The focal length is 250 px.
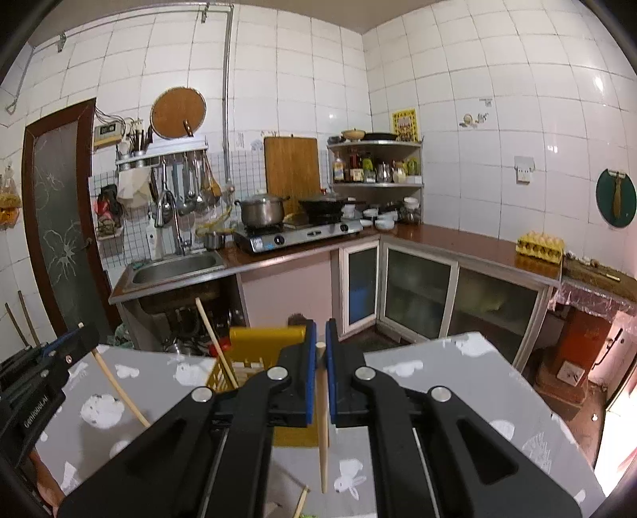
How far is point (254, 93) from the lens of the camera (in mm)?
1395

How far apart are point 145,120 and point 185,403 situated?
1.701m

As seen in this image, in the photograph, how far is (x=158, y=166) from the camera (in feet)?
3.754

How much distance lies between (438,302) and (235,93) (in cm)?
187.2

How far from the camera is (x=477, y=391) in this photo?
1.101ft

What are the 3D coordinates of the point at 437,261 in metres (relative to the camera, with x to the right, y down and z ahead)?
(0.633, -0.001, 1.207)

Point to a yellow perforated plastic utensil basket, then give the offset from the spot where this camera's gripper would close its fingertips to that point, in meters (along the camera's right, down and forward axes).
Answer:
[254,355], offset (-0.091, 0.094, 0.188)

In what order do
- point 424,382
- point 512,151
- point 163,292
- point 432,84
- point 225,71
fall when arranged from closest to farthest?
point 424,382
point 163,292
point 512,151
point 225,71
point 432,84

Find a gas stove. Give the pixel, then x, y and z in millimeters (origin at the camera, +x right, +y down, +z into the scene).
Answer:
[298,235], at (-110, -137, 1283)

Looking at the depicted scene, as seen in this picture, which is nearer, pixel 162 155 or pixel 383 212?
pixel 162 155

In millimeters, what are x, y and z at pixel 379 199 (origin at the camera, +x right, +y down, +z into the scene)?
(530, -548, 2073)

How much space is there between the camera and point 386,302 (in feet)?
5.386

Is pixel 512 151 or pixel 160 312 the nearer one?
pixel 160 312

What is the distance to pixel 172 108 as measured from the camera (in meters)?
1.107

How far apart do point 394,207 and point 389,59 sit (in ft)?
4.647

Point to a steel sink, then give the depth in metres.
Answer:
(175, 267), 1.124 metres

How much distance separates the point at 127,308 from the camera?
83.3cm

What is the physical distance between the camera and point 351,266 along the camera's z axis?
4.817 ft

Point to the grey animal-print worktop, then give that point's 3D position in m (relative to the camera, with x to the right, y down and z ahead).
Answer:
(445, 371), at (0.247, 0.214, 0.400)

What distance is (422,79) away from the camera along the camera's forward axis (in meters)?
1.433

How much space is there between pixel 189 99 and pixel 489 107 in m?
1.971
